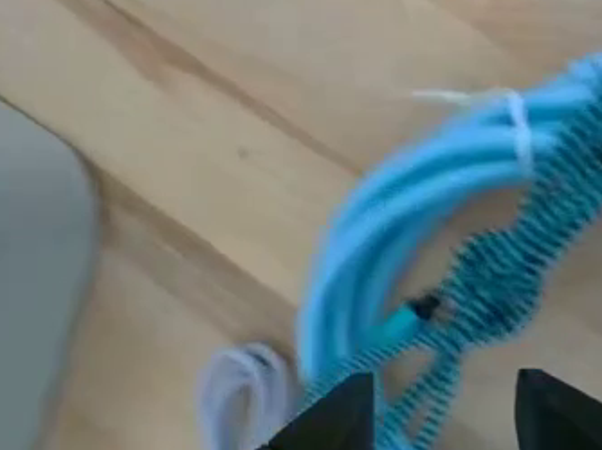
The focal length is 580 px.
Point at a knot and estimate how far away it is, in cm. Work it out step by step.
Location: (498, 270)
Endpoints: (472, 345), (514, 239)
Size in pixels = √((514 - 472)² + (345 - 239)²) = 114 px
Physical size ≈ 2.6 cm
Distance = focal length × physical size / size in pixels = 580 × 2.6 / 114 = 13.2 cm
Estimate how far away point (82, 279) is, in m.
0.198
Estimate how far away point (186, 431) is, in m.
0.214
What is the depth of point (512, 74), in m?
0.144
